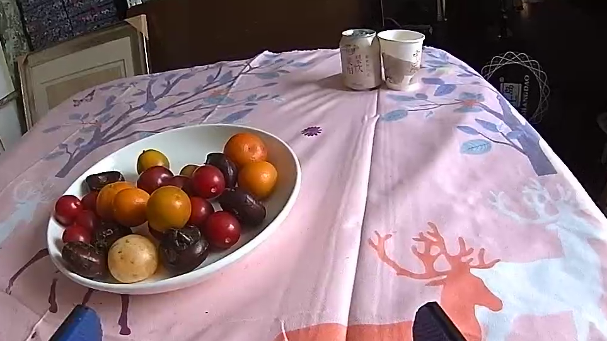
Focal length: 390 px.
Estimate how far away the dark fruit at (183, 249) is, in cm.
31.8
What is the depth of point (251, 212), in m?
0.323
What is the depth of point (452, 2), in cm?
104.8
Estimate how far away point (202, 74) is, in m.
0.759
